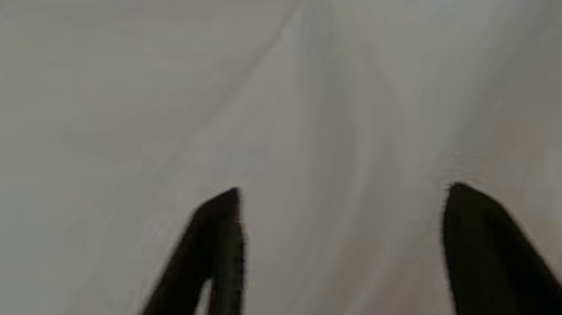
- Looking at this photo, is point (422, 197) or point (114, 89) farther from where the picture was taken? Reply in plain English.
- Point (114, 89) is the more distant one.
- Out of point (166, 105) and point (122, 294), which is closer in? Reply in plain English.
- That would be point (122, 294).
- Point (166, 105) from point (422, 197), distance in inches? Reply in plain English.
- Approximately 3.4 inches.
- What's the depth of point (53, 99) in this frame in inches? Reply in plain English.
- I'd say 9.1 inches.
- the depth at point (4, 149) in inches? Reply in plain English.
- Depth: 8.8 inches.
